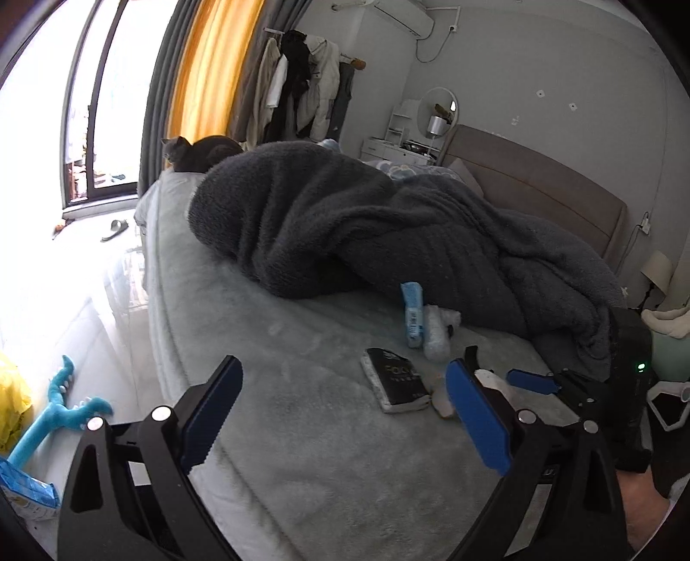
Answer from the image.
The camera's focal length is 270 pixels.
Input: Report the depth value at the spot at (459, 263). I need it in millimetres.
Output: 381 millimetres
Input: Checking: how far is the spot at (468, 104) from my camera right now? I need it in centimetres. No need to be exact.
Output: 172 centimetres
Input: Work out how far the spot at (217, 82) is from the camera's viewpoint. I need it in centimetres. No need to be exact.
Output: 121 centimetres
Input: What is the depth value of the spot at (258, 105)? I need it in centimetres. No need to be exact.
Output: 132 centimetres
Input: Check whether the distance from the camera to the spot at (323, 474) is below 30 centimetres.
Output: yes
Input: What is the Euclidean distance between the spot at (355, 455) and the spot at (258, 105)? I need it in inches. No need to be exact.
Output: 70 inches
